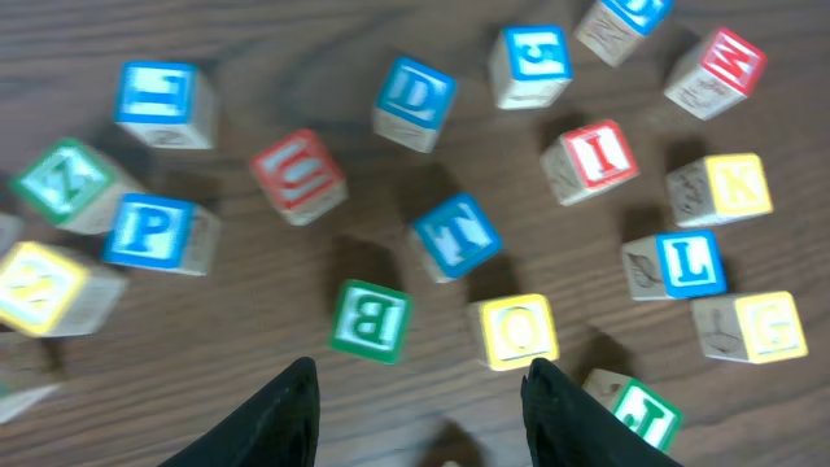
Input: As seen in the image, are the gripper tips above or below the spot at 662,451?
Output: above
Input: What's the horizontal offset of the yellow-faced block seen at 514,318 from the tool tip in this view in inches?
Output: right by 1.6 inches
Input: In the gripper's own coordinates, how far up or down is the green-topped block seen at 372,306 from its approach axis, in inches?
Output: down by 1.3 inches
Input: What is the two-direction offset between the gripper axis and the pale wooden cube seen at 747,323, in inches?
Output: right by 6.0 inches and down by 1.9 inches
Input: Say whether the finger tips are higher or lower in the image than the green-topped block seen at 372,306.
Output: lower
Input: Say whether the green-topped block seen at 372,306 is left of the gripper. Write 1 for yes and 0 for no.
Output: 1
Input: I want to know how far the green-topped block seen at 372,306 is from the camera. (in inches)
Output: 6.9 inches
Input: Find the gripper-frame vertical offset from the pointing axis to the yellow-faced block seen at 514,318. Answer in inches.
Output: down by 1.6 inches
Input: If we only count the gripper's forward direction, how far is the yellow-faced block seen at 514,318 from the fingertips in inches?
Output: 3.0 inches
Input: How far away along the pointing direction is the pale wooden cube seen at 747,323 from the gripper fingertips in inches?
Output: 3.3 inches
